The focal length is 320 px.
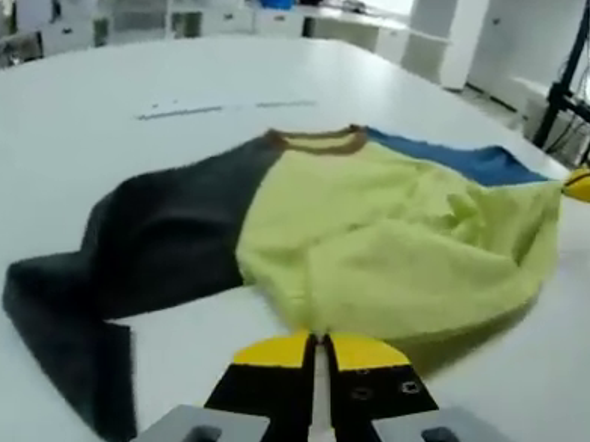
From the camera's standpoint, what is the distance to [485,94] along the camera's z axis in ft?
13.08

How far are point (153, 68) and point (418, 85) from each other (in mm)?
639

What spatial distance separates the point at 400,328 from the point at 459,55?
4.50 metres

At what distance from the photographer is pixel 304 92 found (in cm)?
53.6

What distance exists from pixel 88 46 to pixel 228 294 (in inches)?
88.14

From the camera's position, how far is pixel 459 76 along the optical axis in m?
3.68

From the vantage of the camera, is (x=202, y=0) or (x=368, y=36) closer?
(x=202, y=0)

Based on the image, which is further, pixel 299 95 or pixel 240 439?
pixel 299 95

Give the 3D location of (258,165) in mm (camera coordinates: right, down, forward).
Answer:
(-38, -57, 327)

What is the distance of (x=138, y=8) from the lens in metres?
1.56

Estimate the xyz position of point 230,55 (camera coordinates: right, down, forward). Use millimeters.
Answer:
(-166, -402, 700)

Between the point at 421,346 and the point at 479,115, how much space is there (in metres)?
0.65

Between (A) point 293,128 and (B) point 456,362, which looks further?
(A) point 293,128

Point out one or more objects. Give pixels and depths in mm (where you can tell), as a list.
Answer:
- brown collar [319, 141]: 391 mm
- garment [337, 228]
- dark grey sleeve [80, 296]: 167 mm
- white round tabletop [5, 145]

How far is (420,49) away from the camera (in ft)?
11.67

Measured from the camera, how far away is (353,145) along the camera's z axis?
0.39 meters

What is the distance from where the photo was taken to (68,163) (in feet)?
0.96

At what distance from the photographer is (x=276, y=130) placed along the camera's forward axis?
0.39m
